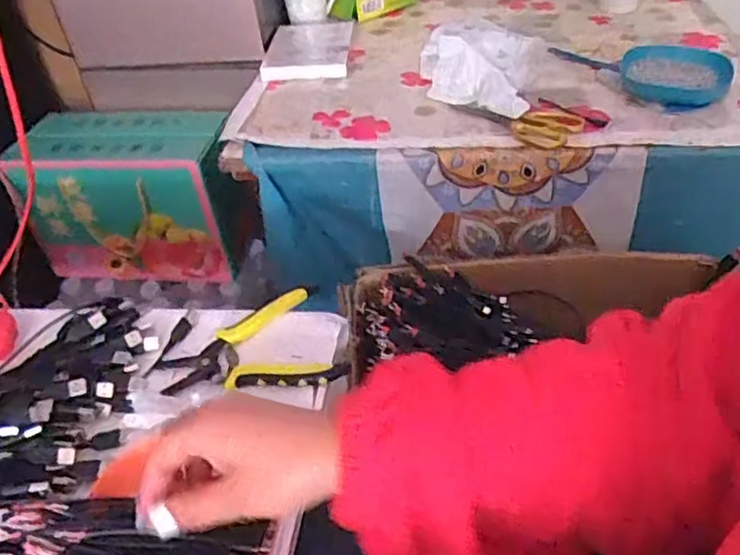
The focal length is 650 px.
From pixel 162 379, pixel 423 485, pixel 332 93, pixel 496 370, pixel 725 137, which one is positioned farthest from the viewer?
pixel 332 93

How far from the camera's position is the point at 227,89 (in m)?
1.05

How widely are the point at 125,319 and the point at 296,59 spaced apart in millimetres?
502

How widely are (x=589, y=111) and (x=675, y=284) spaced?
0.24m

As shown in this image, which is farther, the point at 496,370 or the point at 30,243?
the point at 30,243

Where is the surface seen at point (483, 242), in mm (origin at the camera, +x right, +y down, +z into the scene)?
(150, -46, 856)

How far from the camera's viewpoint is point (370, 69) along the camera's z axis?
0.97 meters

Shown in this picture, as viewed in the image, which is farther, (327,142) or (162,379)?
(327,142)

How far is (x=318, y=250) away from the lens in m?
0.90

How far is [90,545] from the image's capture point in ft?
1.41

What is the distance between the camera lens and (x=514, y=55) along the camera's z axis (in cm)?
85.9

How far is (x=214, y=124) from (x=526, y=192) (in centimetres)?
50.5

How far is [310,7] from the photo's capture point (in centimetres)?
108.3

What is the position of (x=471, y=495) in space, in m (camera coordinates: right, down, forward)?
(0.057, 0.121, 0.369)

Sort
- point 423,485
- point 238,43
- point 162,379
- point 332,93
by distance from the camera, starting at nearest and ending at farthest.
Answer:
point 423,485 < point 162,379 < point 332,93 < point 238,43

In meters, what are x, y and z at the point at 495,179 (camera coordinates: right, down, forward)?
(0.153, -0.119, 0.787)

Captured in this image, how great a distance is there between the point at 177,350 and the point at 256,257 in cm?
67.7

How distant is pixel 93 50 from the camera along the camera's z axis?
3.437ft

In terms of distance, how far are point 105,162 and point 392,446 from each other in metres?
0.78

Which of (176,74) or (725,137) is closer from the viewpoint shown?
(725,137)

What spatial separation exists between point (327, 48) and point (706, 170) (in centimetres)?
56.7

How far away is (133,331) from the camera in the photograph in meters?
0.59

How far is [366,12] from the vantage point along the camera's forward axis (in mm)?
1123
